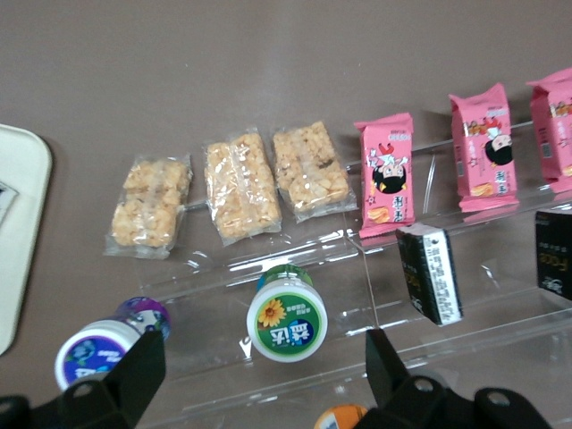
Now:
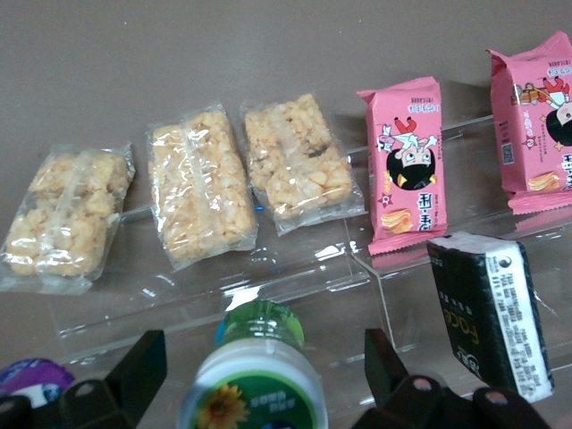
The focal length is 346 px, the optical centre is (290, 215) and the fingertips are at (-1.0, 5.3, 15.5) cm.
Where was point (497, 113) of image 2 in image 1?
[455, 139]
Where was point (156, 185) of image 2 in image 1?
[211, 185]
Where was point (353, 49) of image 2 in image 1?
[353, 86]
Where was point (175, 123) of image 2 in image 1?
[224, 141]
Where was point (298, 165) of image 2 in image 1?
[311, 174]
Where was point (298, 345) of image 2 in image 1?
[310, 285]
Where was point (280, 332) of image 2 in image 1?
[300, 278]
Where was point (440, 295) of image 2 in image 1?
[402, 263]
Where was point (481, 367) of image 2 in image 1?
[422, 306]
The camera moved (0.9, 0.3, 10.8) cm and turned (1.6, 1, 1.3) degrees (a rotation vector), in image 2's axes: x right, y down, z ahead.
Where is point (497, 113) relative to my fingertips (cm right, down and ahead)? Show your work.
Match in image 1: (455, 139)
Lens distortion: small
Corrected for the turn = (455, 139) rotated by (-1.6, -1, -1.3) degrees = (445, 146)
Parallax in x = 445 − 497 = -52 px
Pixels from centre = 445 − 290 = 155 px
Depth = (focal length × move right − pixels from centre × move ahead) / parallax = (346 × 0.9 − 155 × 10.8) / (-52) = (311.4 − 1674) / (-52) = -1362.6 / (-52) = 26.2 cm
Right of the camera ≈ 15.9 cm
Down from the camera ≈ -7.8 cm
From the fingertips = (right, down, depth) − fingertips = (15.9, -7.8, 26.2) − (-1.0, 5.3, 15.5) = (16.9, -13.1, 10.7) cm
Between the fingers? no
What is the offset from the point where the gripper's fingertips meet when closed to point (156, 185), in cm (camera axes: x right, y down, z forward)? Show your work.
Match in image 1: (211, 185)
Lens distortion: small
Corrected for the turn = (211, 185) rotated by (-1.6, -1, -1.3) degrees = (204, 196)
Parallax in x = 204 − 156 = 48 px
Pixels from centre = 204 − 290 = -86 px
Depth = (focal length × move right − pixels from centre × move ahead) / parallax = (346 × 0.9 − (-86) × 10.8) / 48 = (311.4 − (-928.8)) / 48 = 1240.2 / 48 = 25.8 cm
Right of the camera = (x − centre x) × depth / focal length = (156 − 290) × 25.8 / 346 = -10.0 cm
Down from the camera = (y − centre y) × depth / focal length = (185 − 215) × 25.8 / 346 = -2.2 cm
From the fingertips = (right, down, depth) − fingertips = (-10.0, -2.2, 25.8) − (-1.0, 5.3, 15.5) = (-9.0, -7.5, 10.3) cm
Between the fingers? no
